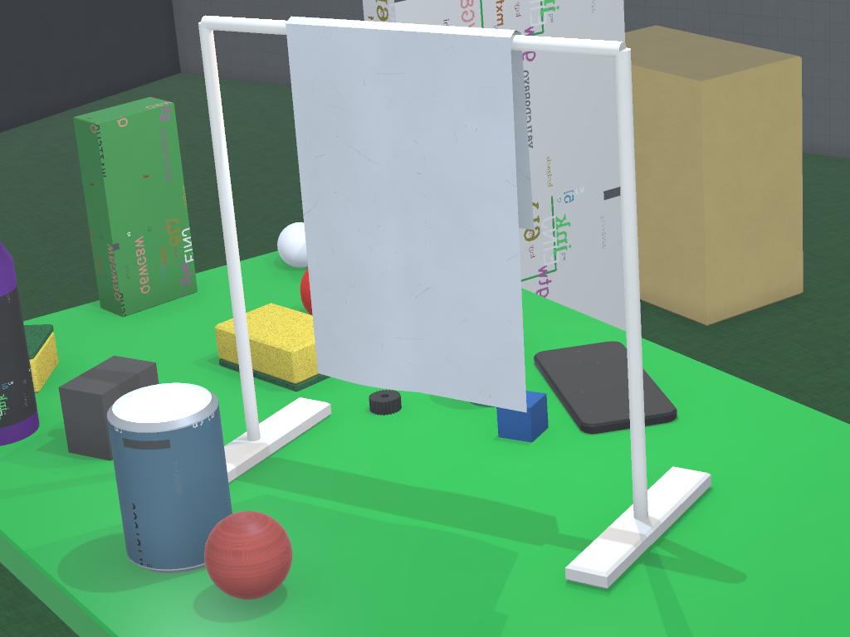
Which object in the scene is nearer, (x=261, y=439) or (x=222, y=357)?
(x=261, y=439)

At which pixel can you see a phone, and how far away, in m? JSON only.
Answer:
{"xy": [600, 386], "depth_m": 1.511}

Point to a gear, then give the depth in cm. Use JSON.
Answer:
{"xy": [385, 402], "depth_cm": 150.8}

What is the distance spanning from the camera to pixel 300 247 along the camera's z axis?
182.7cm

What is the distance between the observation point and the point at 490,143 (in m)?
1.243

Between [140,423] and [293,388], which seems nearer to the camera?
[140,423]

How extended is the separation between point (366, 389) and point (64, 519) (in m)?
0.290

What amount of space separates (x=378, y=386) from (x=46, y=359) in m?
0.398

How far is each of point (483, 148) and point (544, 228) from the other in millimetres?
1770

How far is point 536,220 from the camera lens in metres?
2.999

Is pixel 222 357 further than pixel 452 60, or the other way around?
pixel 222 357

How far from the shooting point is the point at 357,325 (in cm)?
134.7

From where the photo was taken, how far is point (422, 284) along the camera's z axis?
1308 mm

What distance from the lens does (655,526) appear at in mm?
1281

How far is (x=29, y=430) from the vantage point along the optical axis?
1525mm

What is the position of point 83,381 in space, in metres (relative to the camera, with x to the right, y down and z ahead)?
(-0.260, 0.048, 1.477)

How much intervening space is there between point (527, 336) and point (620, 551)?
0.418 m

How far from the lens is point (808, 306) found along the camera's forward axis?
387.4 centimetres

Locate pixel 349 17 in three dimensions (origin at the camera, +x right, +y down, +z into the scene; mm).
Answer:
(-221, -877, 5648)
